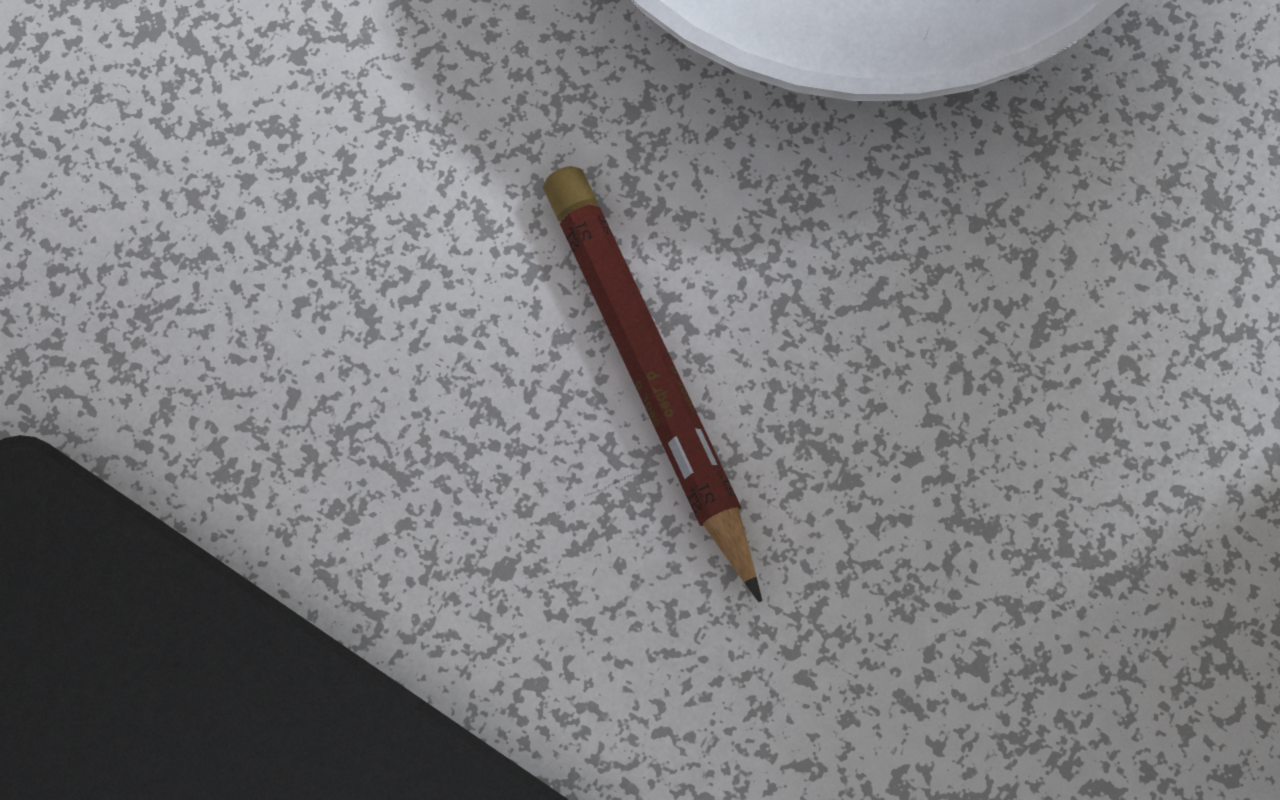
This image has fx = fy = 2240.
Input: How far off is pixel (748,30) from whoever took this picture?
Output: 40.5 cm
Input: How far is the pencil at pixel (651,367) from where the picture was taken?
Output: 38.9 cm
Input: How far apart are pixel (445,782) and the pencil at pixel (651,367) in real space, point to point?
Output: 8.0 cm
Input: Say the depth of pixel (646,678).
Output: 38.1 cm
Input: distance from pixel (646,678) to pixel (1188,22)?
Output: 15.9 cm
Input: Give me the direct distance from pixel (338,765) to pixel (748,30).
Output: 14.9 cm
